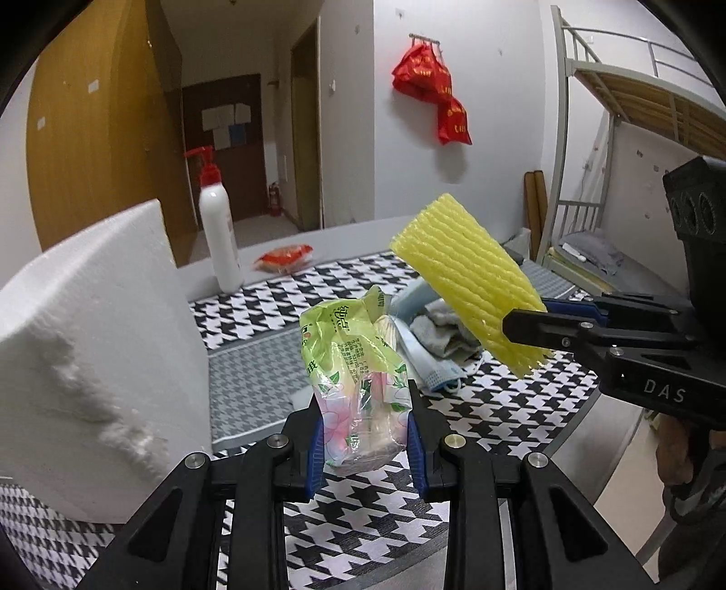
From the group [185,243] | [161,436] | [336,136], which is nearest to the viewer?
[161,436]

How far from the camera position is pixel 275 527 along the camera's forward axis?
5.0 centimetres

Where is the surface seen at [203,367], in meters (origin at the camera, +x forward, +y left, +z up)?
(0.218, 0.146, -0.047)

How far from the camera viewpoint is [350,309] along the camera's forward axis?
12.4cm

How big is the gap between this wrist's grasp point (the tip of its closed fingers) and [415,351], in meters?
0.107

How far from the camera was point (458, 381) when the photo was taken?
0.217 m

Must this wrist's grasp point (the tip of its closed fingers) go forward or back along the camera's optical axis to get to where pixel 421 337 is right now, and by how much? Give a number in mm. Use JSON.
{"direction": "forward", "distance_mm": 105}

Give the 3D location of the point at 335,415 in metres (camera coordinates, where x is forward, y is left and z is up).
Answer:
(0.095, 0.010, -0.035)

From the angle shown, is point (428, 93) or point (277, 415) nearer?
point (277, 415)

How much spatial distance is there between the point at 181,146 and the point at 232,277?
3.486 meters

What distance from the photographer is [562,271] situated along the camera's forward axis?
114.2 cm

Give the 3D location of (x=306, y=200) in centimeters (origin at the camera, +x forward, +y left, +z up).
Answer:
(264.1, 60.3, 118.0)

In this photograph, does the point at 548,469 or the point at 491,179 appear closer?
the point at 548,469

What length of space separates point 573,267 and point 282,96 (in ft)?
10.475

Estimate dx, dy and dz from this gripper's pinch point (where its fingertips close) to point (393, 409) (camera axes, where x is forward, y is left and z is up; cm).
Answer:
(-3.1, -1.1, 0.0)

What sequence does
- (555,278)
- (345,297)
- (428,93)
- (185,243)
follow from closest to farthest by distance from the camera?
(345,297) < (555,278) < (428,93) < (185,243)

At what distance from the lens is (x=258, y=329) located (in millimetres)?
289

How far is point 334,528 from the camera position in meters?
0.132

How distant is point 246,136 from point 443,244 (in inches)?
152.39

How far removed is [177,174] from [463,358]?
3.230m

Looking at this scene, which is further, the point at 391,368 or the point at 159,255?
the point at 159,255

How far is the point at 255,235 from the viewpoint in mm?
2832

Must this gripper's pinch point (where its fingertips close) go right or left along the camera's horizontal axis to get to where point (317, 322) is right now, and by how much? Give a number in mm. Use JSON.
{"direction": "left", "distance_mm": 20}

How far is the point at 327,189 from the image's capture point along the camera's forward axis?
1877mm

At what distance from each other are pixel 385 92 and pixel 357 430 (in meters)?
1.482

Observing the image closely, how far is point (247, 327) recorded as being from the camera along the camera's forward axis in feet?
0.961

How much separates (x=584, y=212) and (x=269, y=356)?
200.9 centimetres
